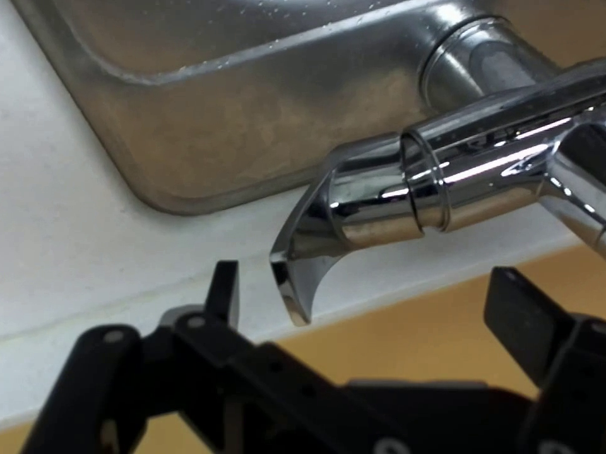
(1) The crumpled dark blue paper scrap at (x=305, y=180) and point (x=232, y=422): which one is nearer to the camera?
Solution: not in frame
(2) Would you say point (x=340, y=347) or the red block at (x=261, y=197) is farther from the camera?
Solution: not in view
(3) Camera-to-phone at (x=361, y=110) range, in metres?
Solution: no phone in this image
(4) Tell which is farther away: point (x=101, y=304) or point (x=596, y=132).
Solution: point (x=101, y=304)
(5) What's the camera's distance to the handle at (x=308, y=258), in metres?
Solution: 0.185 metres
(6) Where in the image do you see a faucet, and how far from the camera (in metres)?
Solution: (x=491, y=164), 0.186 metres
